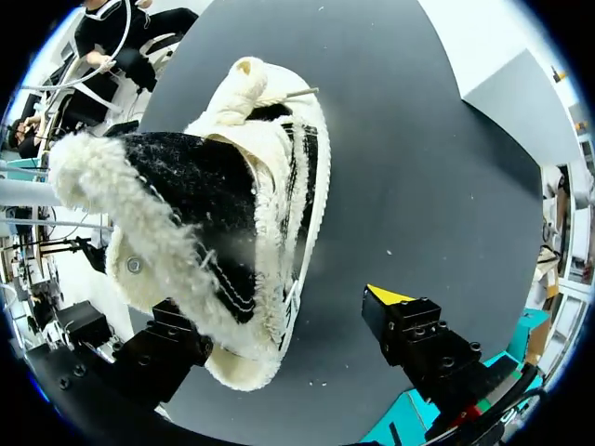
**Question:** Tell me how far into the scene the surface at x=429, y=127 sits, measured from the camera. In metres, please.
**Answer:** Around 0.150 metres.

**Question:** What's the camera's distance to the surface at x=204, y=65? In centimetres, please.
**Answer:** I'd say 15.8 centimetres.

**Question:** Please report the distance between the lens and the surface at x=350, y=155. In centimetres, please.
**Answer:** 15.4 centimetres.

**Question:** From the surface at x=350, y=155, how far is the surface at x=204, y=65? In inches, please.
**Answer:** Close to 7.9 inches.

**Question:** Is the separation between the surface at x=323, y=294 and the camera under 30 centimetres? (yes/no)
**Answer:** yes

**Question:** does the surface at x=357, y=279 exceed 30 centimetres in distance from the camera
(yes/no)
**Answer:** no

